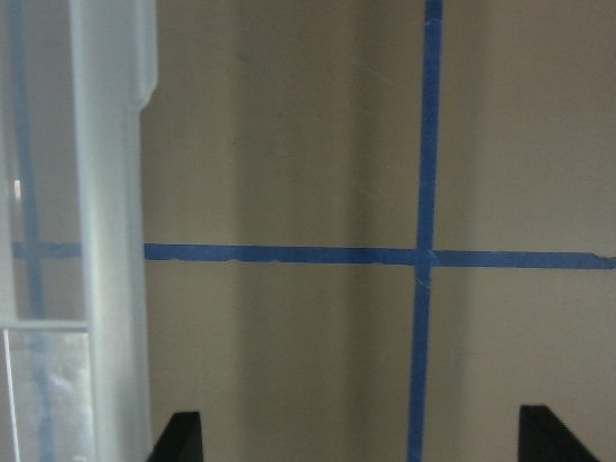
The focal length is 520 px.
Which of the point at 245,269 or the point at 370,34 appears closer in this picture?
the point at 370,34

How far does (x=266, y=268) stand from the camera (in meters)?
0.319

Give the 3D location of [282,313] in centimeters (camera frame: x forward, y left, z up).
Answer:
(32.3, 1.6, -5.1)

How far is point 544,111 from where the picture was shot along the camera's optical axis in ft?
0.990

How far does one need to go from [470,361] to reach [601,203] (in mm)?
125

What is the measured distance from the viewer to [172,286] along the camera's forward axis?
0.321 metres

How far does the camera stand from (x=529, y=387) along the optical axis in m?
0.328

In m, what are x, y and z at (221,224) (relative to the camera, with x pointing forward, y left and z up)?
(0.315, 0.052, 0.004)

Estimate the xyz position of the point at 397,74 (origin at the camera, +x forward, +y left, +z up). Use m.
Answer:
(0.300, -0.052, 0.090)

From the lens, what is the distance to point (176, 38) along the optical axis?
0.981 feet

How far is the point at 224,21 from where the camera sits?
0.297 m

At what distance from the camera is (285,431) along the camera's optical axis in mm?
335

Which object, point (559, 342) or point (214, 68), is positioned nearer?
point (214, 68)

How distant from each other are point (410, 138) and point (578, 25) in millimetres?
114

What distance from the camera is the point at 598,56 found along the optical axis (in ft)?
0.972

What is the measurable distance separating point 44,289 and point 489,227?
274mm

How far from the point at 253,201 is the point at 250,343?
8.9 cm

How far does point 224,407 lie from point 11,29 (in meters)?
0.257

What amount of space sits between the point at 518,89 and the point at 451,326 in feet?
0.484

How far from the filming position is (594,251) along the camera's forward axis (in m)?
0.314

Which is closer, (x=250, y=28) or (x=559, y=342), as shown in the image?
(x=250, y=28)
